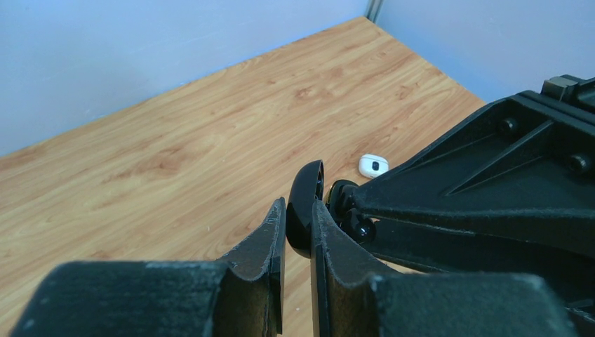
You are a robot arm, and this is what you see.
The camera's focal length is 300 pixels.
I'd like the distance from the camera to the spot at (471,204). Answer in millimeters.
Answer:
~112 mm
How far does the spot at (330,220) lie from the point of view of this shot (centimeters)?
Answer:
~11.6 cm
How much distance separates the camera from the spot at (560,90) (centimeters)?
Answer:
~11.7 cm
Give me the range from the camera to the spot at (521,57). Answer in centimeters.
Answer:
~66.5 cm
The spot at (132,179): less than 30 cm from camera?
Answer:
no
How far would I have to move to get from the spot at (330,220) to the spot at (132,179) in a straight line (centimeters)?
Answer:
~46.2 cm
